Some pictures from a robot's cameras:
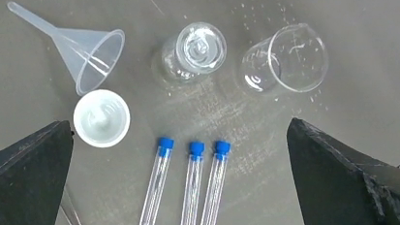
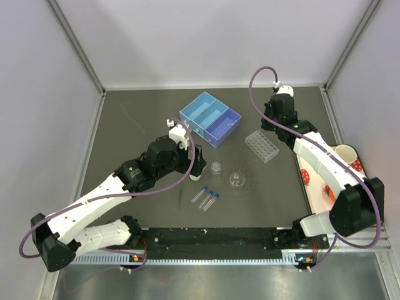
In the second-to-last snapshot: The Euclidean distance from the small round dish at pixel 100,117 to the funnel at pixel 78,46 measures 6.0 centimeters.
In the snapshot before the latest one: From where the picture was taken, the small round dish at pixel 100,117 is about 31.0 centimeters away.
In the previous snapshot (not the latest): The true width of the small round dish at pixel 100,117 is 4.5 centimeters.
